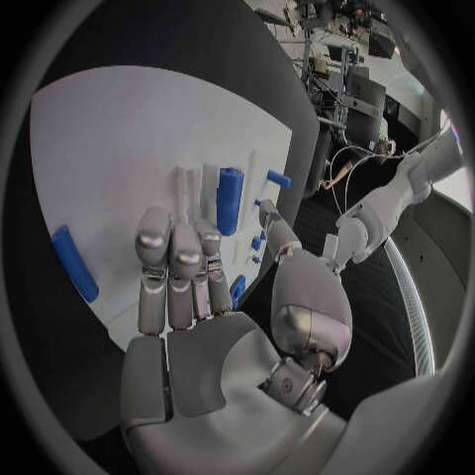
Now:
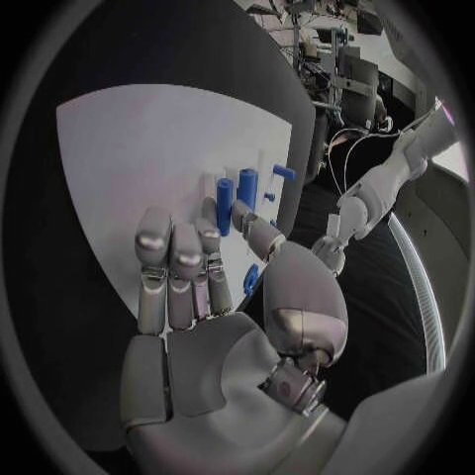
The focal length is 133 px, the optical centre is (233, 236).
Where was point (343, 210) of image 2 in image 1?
[342, 230]
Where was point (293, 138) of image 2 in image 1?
[293, 144]
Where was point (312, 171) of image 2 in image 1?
[312, 186]
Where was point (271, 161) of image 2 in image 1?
[266, 166]
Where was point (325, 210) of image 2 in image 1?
[323, 228]
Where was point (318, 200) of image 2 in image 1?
[316, 216]
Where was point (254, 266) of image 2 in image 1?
[241, 277]
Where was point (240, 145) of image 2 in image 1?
[228, 141]
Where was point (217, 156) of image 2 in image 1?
[196, 149]
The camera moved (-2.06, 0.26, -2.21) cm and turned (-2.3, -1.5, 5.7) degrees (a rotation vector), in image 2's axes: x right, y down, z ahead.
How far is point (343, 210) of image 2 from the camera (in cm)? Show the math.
Match in image 1: (342, 230)
Lens distortion: too large to triangulate
Estimated depth ~ 27.5 cm
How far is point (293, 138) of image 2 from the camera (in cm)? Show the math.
Match in image 1: (293, 144)
Lens distortion: too large to triangulate
Estimated depth ~ 30.4 cm
